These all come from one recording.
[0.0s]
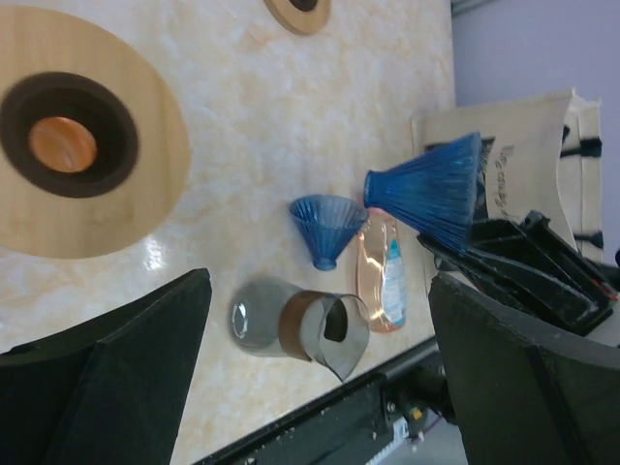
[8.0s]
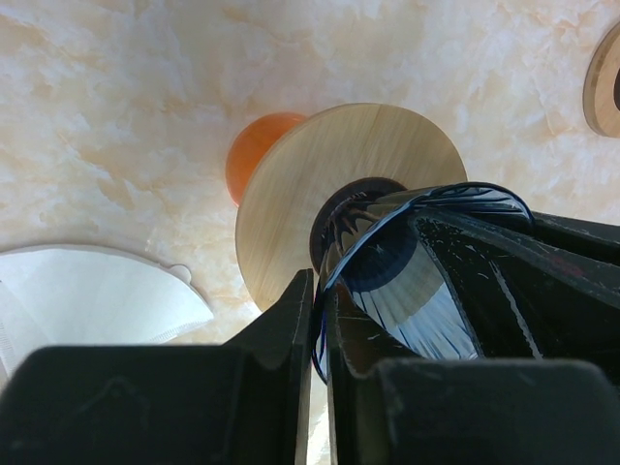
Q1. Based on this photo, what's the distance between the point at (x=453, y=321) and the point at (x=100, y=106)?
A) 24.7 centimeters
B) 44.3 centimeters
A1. A

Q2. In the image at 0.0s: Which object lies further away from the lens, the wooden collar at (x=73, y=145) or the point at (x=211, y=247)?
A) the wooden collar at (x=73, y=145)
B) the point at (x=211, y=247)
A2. B

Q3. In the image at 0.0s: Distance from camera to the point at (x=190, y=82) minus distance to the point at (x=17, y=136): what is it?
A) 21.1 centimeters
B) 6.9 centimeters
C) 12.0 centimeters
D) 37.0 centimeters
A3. A

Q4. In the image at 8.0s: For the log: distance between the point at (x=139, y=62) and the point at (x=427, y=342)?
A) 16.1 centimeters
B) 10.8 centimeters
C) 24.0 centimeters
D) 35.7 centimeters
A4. C

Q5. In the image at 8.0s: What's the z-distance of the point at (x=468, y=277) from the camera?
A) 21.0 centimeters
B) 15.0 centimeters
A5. B

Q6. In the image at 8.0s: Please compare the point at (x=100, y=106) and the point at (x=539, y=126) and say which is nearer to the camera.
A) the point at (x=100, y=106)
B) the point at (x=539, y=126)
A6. A

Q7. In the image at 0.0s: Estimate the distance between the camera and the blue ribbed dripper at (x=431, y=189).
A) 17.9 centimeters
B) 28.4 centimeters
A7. B

